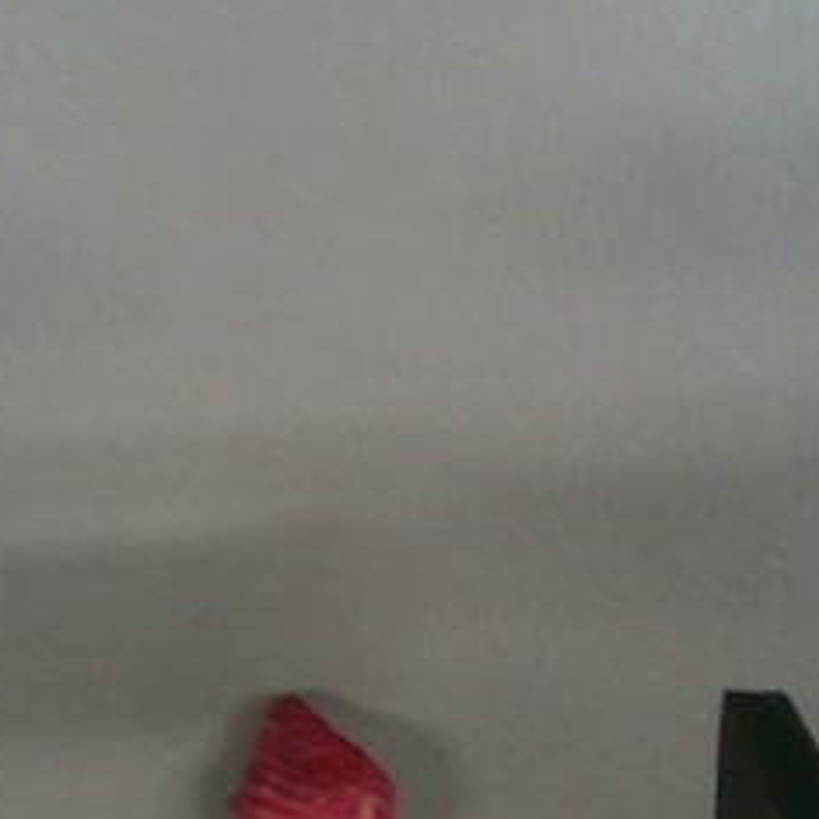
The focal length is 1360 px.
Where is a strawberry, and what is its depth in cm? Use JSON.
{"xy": [313, 806], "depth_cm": 24.8}
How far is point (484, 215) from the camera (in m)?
0.260
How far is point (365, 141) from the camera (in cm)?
25.7
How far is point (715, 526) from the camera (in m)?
0.268
